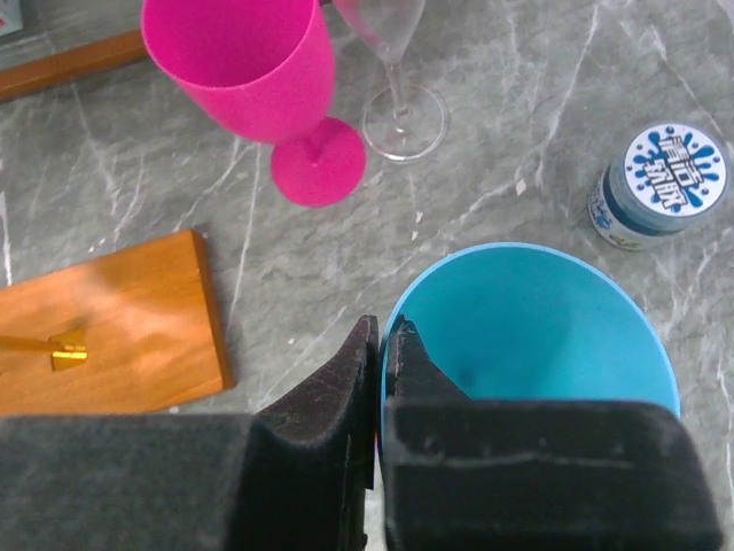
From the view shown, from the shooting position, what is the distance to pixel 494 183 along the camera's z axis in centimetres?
36.2

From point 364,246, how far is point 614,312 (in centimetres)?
24.4

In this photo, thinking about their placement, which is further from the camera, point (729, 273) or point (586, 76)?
point (586, 76)

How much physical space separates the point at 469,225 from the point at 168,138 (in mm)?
253

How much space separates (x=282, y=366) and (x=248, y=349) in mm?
29

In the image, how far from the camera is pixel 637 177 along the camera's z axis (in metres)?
0.277

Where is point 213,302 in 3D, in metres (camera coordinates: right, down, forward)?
(-0.110, 0.019, 0.371)

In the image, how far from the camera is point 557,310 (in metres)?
0.153

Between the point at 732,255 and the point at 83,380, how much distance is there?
1.514 ft

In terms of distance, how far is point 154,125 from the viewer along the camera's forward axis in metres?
0.419

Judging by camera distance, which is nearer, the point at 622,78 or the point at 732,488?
the point at 732,488

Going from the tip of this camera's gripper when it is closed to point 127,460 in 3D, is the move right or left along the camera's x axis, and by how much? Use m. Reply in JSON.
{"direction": "left", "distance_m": 0.022}

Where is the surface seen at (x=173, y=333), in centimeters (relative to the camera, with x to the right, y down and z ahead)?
(-13.3, 4.0, 35.7)

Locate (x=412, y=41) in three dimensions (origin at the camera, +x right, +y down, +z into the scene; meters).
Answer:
(0.037, -0.188, 0.396)

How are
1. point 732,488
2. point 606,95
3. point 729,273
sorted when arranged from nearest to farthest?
point 732,488 → point 729,273 → point 606,95

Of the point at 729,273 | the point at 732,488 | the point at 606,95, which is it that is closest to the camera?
the point at 732,488

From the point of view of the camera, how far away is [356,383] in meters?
0.094

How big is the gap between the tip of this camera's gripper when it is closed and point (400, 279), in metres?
0.212

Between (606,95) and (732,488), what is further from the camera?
(606,95)

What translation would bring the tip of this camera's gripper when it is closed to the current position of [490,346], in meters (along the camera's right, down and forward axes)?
(0.037, 0.007, 0.026)

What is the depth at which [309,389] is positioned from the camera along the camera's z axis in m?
0.092

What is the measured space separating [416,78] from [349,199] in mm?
111

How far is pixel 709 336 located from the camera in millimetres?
316

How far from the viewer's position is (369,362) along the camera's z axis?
0.362ft

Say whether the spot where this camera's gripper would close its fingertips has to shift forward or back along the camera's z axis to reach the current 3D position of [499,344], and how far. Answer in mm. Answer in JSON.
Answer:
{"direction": "forward", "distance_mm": 25}

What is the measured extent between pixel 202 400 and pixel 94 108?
0.859 feet

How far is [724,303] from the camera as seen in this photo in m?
0.319
